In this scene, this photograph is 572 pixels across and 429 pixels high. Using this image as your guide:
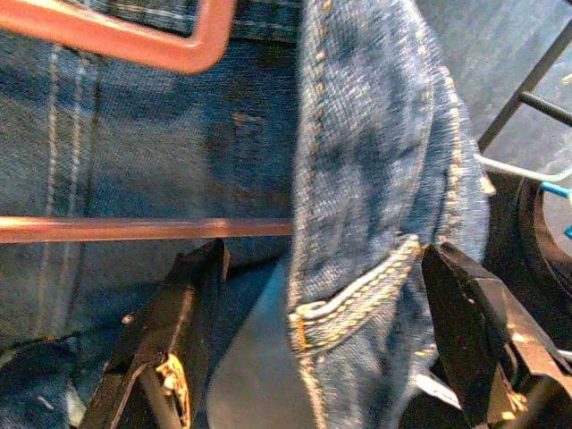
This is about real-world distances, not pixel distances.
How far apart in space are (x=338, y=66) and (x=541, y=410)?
3.17 inches

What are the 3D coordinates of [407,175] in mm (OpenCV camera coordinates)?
(36, -10, 105)

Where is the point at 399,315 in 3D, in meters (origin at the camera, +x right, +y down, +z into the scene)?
(0.038, 0.035, 0.118)

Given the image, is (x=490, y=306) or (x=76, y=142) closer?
(x=490, y=306)

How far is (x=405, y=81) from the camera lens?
95mm

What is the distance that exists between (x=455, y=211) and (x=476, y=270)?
0.035 meters

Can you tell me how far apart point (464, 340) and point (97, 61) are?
127 millimetres

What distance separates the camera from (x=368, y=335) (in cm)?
11.2

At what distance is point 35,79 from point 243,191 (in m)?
0.075

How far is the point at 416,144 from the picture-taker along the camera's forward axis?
0.332 ft

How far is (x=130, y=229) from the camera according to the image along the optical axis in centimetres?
10.9

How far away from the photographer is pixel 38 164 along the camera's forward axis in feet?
0.409

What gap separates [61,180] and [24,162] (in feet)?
0.040

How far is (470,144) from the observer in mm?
122

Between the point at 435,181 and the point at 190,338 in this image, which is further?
the point at 435,181

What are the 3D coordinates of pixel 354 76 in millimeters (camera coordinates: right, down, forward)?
(17, -33, 90)

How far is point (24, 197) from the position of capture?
133 millimetres

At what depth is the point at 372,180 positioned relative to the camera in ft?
0.323

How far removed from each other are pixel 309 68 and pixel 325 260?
0.049 meters

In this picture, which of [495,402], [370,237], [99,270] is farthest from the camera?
[99,270]

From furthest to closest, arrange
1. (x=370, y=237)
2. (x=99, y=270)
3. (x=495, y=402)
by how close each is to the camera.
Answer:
(x=99, y=270) > (x=370, y=237) > (x=495, y=402)

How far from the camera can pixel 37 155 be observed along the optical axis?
0.404 ft
